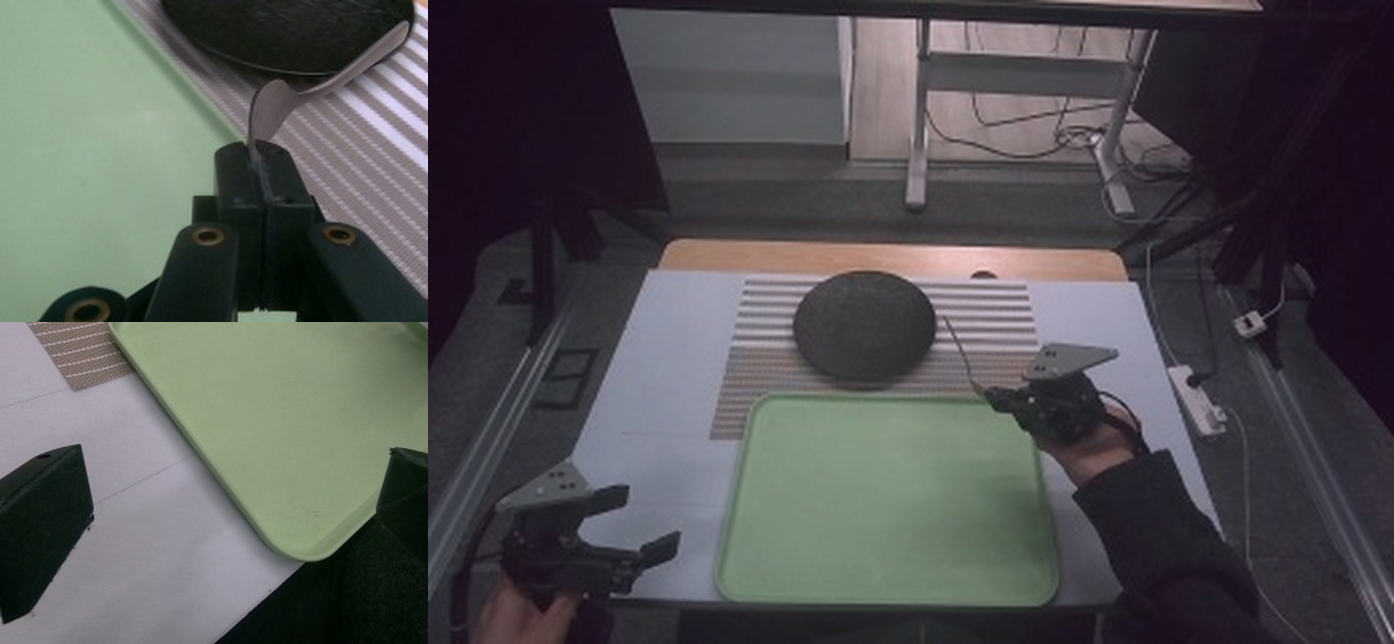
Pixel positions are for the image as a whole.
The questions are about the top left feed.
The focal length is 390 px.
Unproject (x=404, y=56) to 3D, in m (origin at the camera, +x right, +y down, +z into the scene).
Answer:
(0.151, -0.083, 0.303)

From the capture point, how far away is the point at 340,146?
0.817 feet

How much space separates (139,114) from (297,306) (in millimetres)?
188

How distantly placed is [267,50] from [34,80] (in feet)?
0.534

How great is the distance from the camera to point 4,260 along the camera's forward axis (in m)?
0.192

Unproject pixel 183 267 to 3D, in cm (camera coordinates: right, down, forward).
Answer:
(-0.5, 1.8, 6.6)

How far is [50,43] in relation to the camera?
0.280 m

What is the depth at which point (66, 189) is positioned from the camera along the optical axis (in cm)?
21.6

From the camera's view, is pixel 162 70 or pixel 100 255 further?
pixel 162 70

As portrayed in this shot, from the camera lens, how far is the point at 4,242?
7.76 inches

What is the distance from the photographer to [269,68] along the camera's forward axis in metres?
0.252

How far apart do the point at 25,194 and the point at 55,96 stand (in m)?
0.073

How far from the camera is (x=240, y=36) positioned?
0.940ft

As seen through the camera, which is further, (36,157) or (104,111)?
(104,111)

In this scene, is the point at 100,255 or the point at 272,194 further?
the point at 100,255

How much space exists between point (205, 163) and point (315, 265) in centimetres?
16.3

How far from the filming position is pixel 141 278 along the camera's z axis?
0.629ft
